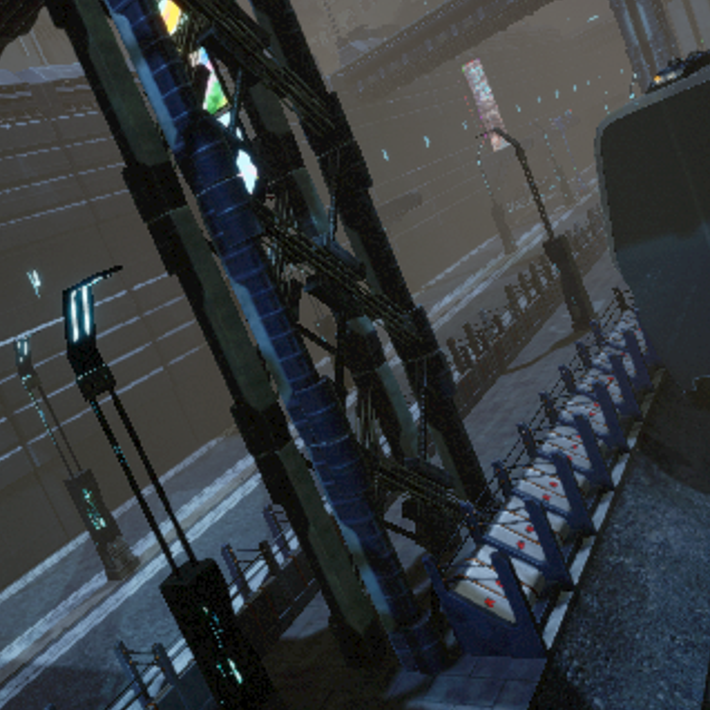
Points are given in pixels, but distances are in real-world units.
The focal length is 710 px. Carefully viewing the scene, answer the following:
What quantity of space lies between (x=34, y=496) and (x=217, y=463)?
5392mm

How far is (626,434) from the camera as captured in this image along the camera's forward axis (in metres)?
12.6

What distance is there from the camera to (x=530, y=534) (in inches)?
383

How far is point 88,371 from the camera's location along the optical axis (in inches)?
267

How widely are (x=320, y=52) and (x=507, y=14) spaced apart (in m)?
46.5

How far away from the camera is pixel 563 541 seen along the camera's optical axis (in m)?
9.86

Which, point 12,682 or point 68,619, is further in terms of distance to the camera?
point 68,619

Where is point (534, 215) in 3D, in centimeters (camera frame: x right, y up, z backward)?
(1147, 927, -5072)

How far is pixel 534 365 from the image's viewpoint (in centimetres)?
1848

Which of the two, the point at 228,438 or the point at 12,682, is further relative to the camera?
the point at 228,438

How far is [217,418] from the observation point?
25.2 meters

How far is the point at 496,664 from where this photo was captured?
8275mm

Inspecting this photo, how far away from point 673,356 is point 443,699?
26.7ft

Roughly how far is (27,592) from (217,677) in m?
11.6

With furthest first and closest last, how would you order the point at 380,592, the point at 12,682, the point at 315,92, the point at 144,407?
1. the point at 144,407
2. the point at 12,682
3. the point at 315,92
4. the point at 380,592

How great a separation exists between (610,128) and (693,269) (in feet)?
8.88

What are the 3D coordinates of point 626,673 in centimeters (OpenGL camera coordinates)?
(292, -356, -850)

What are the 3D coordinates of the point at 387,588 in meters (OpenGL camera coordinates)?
(0.30, -2.66, -8.24)

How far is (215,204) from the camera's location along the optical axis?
24.1ft

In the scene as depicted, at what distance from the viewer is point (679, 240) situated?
508 inches

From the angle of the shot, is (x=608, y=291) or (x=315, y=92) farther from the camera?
(x=608, y=291)

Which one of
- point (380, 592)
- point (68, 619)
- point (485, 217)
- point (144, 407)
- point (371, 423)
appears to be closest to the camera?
point (380, 592)

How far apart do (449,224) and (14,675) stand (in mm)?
37067
